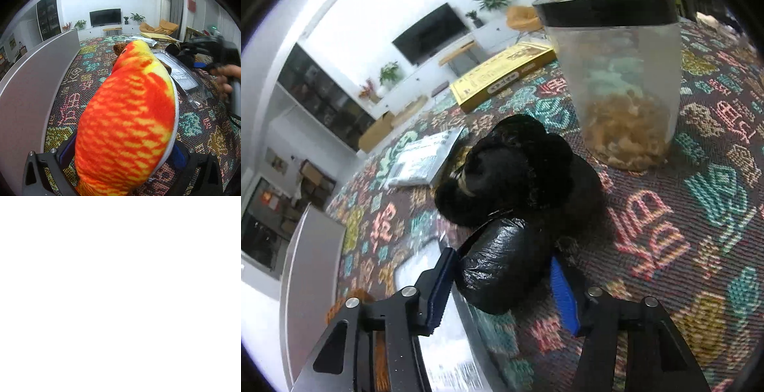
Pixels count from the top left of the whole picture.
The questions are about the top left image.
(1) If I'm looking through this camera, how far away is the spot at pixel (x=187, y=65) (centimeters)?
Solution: 20.6 cm
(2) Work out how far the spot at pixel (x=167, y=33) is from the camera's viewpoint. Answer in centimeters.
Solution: 144.2 cm
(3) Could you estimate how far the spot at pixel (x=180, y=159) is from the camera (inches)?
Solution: 2.3 in
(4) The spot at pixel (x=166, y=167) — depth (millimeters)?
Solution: 85 mm
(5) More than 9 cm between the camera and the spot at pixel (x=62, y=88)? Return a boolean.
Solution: true
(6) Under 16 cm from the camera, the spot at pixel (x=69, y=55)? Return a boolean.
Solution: false
